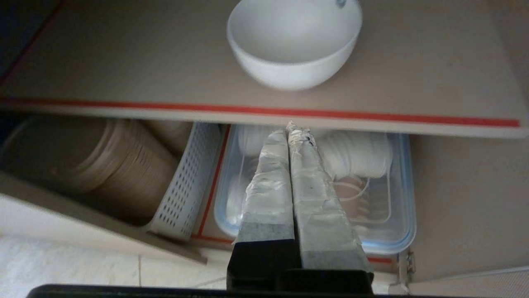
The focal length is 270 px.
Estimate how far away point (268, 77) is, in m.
0.227
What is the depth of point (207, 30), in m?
0.334
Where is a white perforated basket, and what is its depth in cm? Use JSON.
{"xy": [171, 224], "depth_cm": 52.9}
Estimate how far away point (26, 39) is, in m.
0.374
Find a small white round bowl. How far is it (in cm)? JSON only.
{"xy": [292, 36], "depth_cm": 29.4}
